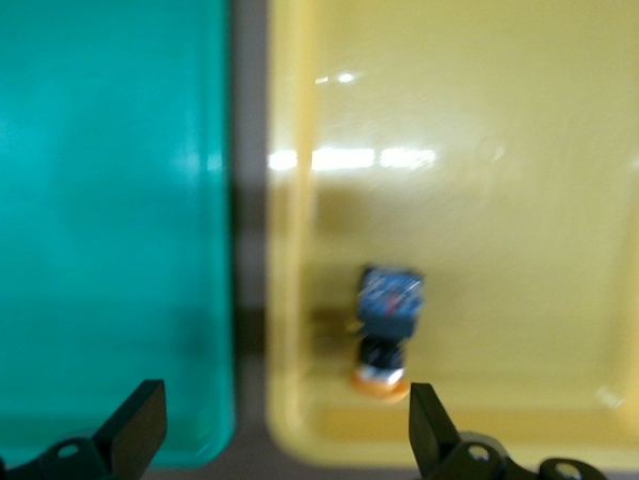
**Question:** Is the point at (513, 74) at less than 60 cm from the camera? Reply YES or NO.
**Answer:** YES

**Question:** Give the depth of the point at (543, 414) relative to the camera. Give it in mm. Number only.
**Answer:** 281

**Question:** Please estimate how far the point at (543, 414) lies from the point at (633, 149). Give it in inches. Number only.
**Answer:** 7.2

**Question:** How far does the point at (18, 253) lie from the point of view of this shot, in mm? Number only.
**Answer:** 269

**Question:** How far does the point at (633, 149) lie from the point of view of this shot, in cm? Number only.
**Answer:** 25.7

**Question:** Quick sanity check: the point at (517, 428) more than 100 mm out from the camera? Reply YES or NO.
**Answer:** YES

